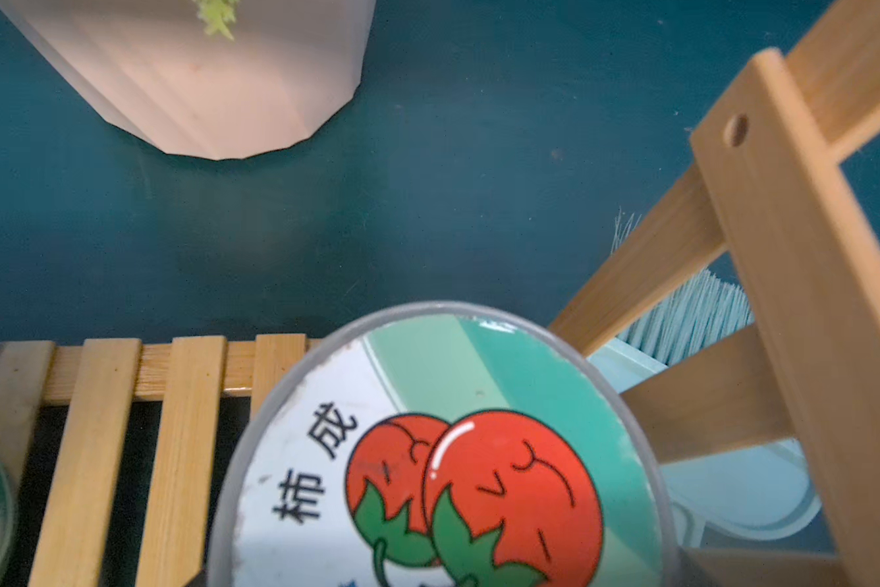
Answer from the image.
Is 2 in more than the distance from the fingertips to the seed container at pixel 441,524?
Yes.
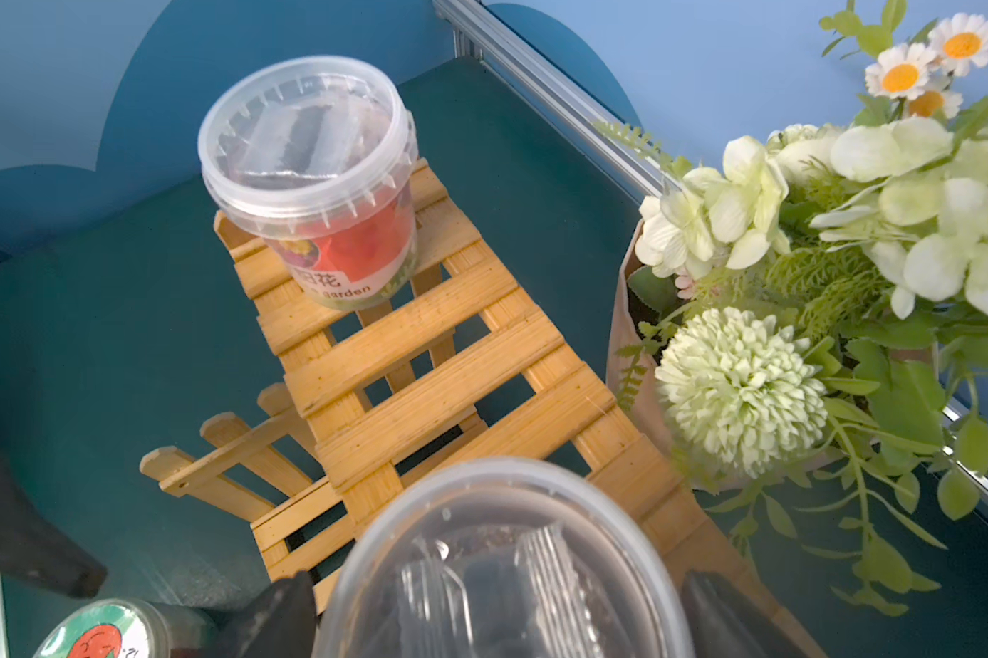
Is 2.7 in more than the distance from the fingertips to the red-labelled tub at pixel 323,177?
No.
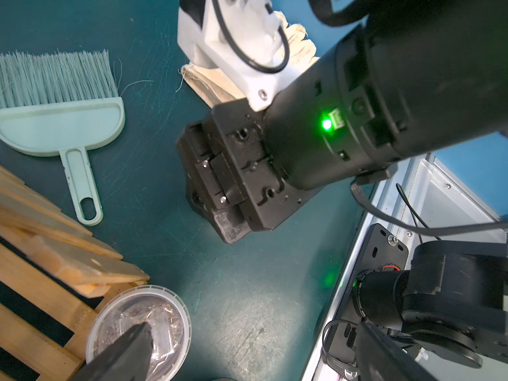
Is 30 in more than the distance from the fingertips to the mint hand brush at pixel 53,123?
Yes.
